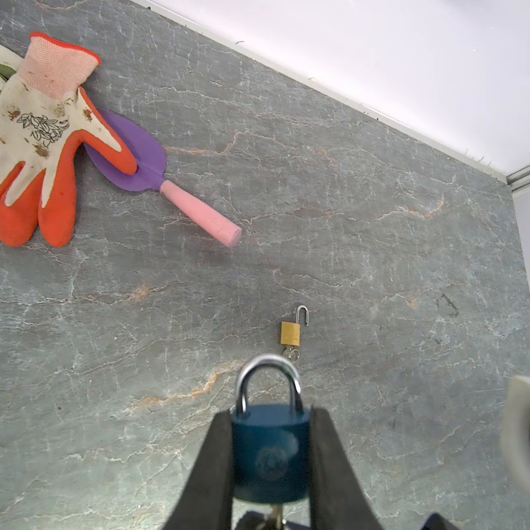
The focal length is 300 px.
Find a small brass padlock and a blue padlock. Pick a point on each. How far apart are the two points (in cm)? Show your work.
Small brass padlock: pixel (289, 334), depth ≈ 35.2 cm
Blue padlock: pixel (269, 427), depth ≈ 8.2 cm
Gap across the image ≈ 4.8 cm
Depth gap = 35.2 − 8.2 = 27.0 cm
Total distance = √(gap across the image² + depth gap²) = √(4.8² + 27.0²) = 27.4 cm
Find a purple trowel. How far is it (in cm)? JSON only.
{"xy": [148, 179], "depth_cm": 34.1}
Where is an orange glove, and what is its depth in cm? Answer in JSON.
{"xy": [13, 177], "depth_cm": 27.5}
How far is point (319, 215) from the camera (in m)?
0.427
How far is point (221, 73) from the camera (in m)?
0.426
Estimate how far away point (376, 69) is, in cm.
49.1
